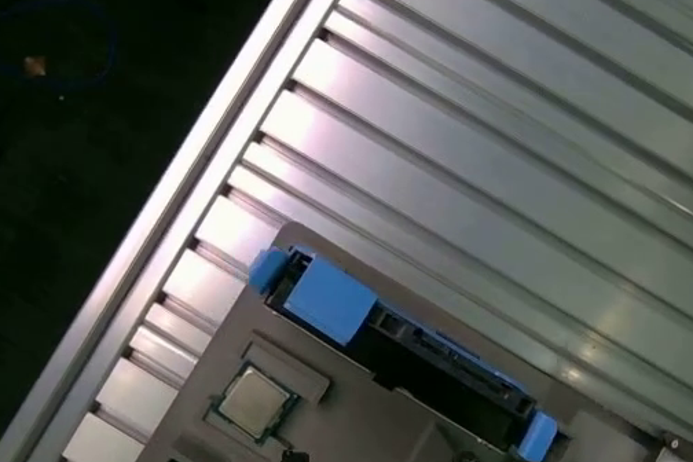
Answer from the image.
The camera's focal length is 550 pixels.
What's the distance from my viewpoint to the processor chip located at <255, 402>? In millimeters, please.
323 mm
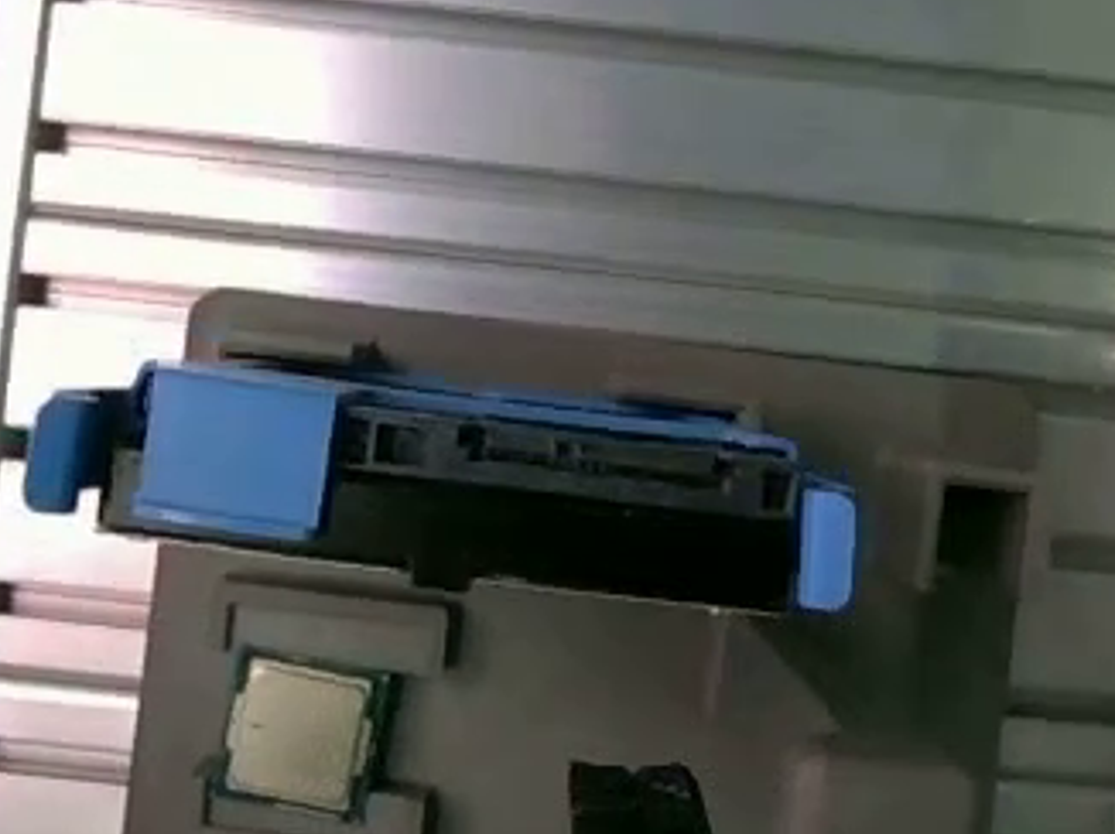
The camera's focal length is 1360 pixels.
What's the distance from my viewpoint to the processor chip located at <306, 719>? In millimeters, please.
328 mm
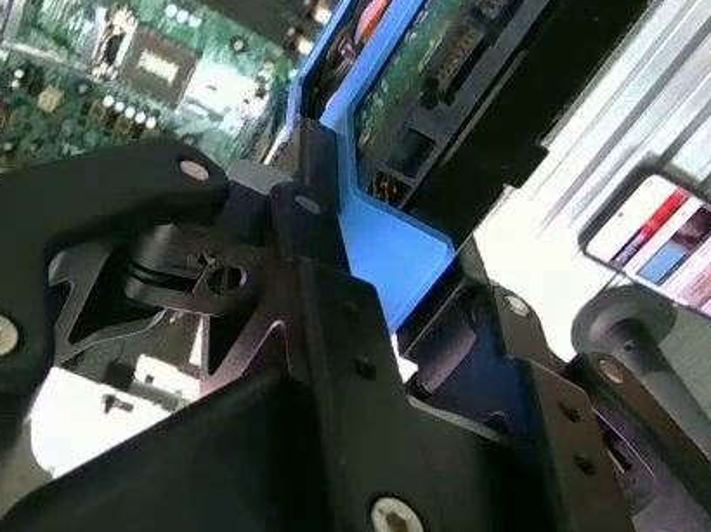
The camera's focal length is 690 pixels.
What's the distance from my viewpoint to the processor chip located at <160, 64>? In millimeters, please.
429 mm
